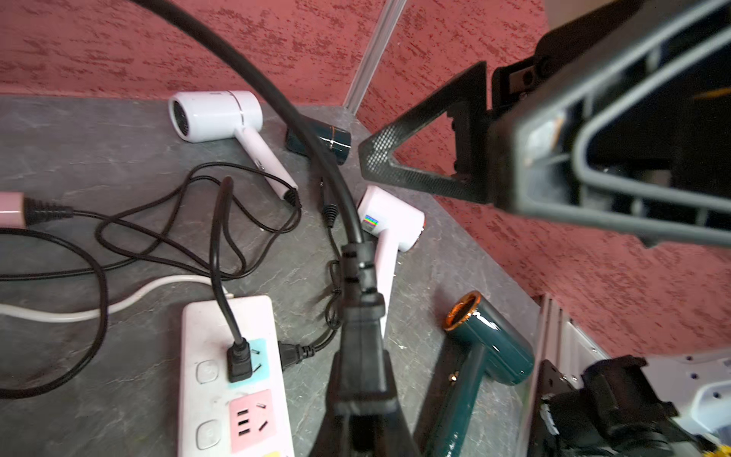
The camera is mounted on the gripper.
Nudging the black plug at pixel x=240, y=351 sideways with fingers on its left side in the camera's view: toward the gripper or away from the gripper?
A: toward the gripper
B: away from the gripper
A

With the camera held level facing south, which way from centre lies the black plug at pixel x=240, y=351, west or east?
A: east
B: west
A

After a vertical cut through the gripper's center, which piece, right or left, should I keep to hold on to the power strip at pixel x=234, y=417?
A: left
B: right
A

